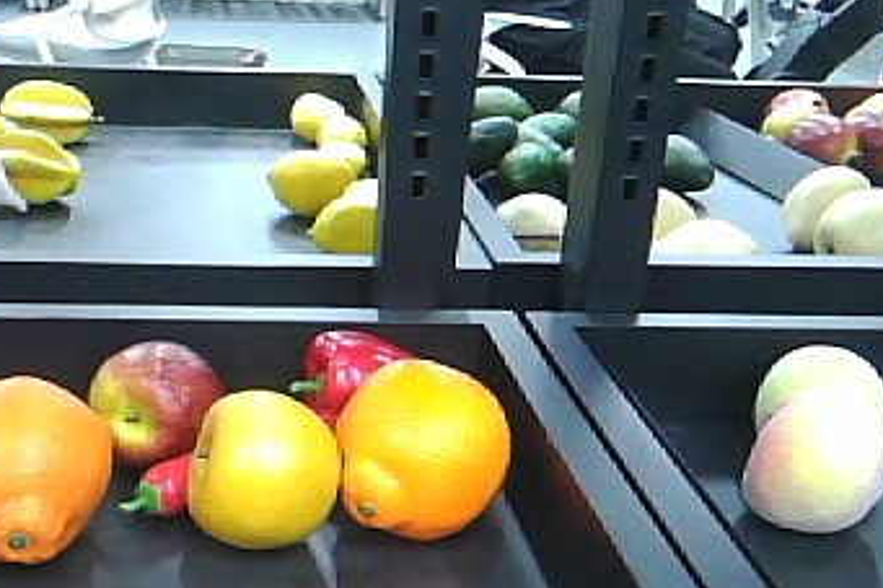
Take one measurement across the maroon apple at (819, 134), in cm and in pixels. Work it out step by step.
True span ≈ 6.5 cm
Opposite edges: (798, 125), (855, 149)
Span in the image = √((855 − 798)² + (149 − 125)²) = 62 px
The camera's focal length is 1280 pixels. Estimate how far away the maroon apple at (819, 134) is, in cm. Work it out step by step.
Distance = focal length × true span / span in the image = 1280 × 6.5 / 62 = 134.2 cm
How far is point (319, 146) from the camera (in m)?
1.416
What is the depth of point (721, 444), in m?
0.825
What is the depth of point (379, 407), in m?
0.671
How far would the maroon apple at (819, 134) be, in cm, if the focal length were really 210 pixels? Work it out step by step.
Distance = focal length × true span / span in the image = 210 × 6.5 / 62 = 22.0 cm
